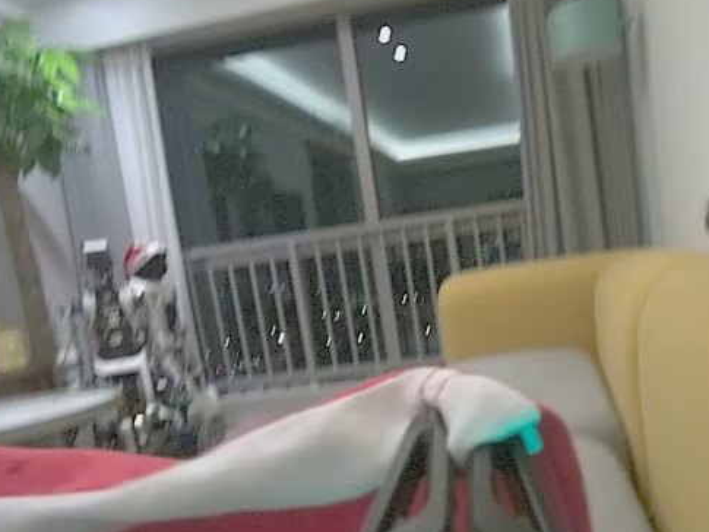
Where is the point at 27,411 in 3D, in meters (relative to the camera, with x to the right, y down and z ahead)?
(-1.012, 0.459, 2.345)

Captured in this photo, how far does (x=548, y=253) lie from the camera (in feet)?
11.80

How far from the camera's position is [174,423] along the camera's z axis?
3.08 m

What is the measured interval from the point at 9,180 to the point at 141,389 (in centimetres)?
129.2

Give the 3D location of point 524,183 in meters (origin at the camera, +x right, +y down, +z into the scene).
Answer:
(0.876, -0.425, 3.729)

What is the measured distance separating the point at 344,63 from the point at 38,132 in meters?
1.59

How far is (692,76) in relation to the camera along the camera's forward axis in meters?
2.14

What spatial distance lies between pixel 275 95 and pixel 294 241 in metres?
0.82

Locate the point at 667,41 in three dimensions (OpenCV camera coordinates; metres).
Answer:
(1.088, -0.782, 2.504)

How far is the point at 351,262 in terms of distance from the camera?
13.625 ft

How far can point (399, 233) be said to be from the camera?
4.06 meters

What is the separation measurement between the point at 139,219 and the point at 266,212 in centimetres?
69.3

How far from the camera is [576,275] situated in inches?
103.35

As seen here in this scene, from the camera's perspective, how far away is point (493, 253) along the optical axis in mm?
3917

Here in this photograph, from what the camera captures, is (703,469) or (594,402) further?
(594,402)

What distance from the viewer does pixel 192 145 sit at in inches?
175.35

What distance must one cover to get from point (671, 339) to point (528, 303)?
5.528ft

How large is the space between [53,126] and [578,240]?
8.075 feet

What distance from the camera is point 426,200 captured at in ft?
13.26
